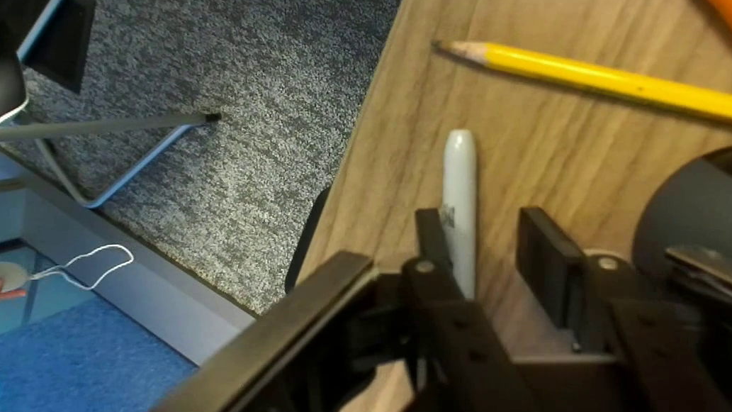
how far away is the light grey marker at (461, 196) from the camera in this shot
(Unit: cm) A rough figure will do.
about 17cm
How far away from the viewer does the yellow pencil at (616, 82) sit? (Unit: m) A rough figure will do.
about 0.14m
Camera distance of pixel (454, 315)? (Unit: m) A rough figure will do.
about 0.10m
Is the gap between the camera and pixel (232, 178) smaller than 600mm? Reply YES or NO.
NO
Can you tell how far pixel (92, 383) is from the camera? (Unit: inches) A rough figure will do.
about 45in
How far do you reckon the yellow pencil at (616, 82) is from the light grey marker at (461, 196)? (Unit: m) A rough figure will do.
about 0.06m
